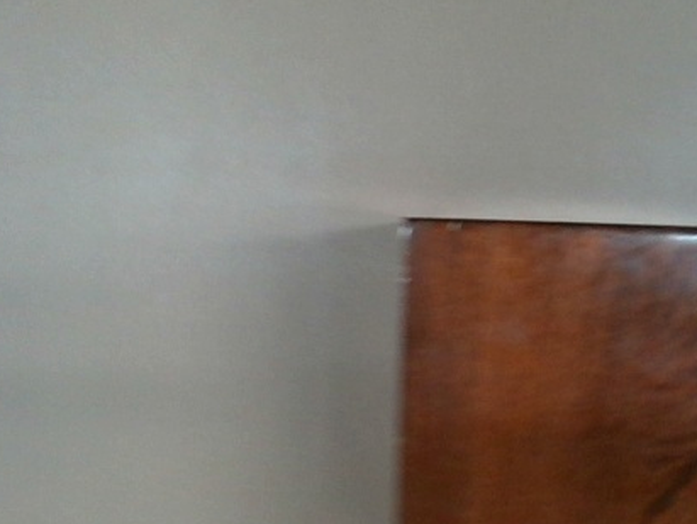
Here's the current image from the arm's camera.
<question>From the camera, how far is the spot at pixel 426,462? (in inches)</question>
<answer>13.0 in.</answer>
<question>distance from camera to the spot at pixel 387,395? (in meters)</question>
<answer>Looks like 0.546 m.</answer>
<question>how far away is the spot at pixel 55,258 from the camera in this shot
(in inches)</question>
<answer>It's 22.9 in away.</answer>
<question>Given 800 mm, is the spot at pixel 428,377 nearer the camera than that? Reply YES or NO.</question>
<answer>YES.</answer>
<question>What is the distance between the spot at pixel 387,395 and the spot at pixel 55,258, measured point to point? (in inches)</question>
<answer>Just about 12.0 in.</answer>
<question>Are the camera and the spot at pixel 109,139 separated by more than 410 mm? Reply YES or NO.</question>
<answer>YES.</answer>
